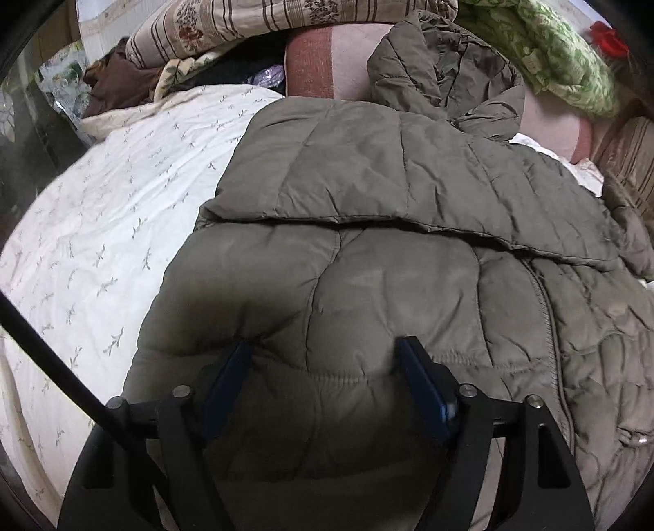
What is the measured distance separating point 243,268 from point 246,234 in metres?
0.03

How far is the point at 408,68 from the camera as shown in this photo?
0.791 ft

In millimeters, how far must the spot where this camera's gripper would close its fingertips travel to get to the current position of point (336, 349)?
23

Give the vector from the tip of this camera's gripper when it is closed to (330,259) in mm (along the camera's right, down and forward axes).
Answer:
(3, -42, 7)

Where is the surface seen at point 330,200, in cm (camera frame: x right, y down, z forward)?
(0.3, -4.2, 14.0)

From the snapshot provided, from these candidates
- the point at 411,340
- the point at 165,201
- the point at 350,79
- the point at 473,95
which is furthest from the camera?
the point at 350,79

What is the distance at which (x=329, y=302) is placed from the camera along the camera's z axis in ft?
0.40

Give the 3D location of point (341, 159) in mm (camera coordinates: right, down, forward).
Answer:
(10, -74, 151)

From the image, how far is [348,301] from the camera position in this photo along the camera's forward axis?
0.12 meters

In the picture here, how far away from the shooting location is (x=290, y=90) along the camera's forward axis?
43.0 cm

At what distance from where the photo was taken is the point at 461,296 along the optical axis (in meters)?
0.12

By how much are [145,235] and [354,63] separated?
0.46 meters

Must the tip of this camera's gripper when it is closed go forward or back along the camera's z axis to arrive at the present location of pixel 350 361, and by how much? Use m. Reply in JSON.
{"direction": "back", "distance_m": 0.026}

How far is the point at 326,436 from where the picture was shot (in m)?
0.09

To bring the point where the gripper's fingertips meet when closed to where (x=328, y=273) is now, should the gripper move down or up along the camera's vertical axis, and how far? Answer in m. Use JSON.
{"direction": "up", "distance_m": 0.035}

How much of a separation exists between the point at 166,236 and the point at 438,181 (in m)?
0.22

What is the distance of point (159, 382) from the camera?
0.10 meters

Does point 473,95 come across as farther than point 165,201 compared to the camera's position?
Yes

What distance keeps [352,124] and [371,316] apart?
0.16 metres

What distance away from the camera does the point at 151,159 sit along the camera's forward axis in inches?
11.44

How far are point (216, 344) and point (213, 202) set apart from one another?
3.84 inches

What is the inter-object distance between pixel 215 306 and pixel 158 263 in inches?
3.90

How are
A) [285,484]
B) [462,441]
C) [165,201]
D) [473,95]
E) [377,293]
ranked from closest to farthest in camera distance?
1. [462,441]
2. [285,484]
3. [377,293]
4. [165,201]
5. [473,95]

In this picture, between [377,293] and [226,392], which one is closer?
[226,392]

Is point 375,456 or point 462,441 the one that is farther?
point 375,456

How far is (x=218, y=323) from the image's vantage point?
116 millimetres

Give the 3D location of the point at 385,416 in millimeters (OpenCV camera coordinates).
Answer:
(25, 58, 90)
